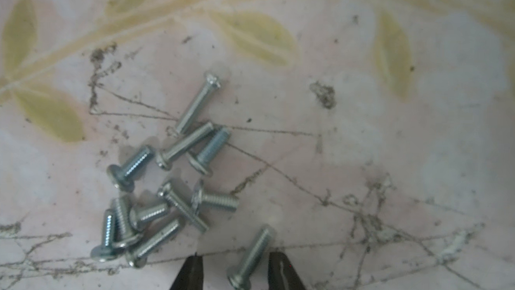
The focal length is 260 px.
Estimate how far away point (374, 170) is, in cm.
8.9
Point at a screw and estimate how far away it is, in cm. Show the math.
Pixel: (238, 273)
Opposite edges: (234, 288), (263, 225)
Span in the image = sqrt((263 - 234)**2 + (288 - 225)**2) = 69 px
True span ~ 2.6 cm
Distance from the camera = focal length * true span / span in the image = 260 * 2.6 / 69 = 9.8 cm
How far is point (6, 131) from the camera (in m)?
0.100
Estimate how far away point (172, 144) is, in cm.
9.3
